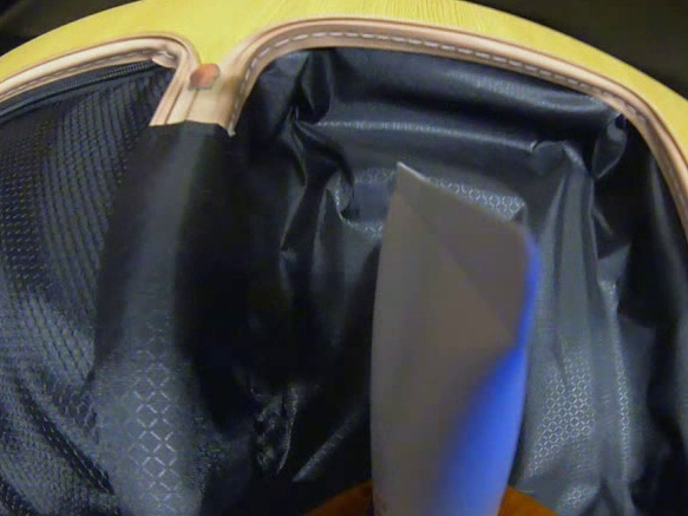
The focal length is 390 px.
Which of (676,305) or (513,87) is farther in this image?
(513,87)

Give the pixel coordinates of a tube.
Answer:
(451, 366)

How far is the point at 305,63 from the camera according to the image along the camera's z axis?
5.71 inches

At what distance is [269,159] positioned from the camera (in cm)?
15.2

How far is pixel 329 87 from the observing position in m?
0.16

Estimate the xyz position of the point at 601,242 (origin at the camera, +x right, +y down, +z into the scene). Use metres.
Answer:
(0.134, -0.015, 0.165)

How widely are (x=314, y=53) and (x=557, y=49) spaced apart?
0.29 metres

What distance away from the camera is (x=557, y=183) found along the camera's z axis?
175 millimetres

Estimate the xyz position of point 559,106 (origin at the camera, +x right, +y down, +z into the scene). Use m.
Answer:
(0.105, -0.098, 0.161)

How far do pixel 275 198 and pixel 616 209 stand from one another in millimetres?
172

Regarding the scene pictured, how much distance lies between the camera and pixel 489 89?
0.527 ft

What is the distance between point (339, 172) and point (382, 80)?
0.06 meters

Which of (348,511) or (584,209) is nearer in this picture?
(348,511)

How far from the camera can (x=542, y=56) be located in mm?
148

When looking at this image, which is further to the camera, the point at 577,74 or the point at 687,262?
the point at 577,74

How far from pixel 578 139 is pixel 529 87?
2.02 inches

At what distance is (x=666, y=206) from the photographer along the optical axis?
134mm

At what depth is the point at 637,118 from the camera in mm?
147
